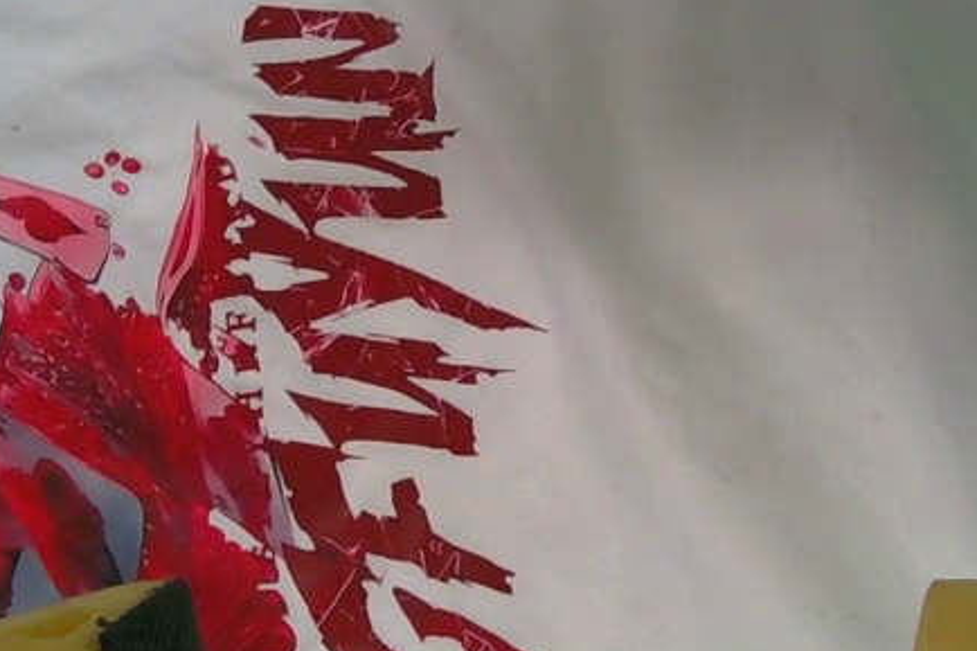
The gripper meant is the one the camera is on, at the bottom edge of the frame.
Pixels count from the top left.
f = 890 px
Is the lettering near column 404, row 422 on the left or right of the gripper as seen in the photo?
left
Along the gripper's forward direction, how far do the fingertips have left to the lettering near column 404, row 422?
9.4 centimeters
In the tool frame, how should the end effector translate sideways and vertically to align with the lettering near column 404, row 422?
left 3.3 centimeters, down 3.8 centimeters
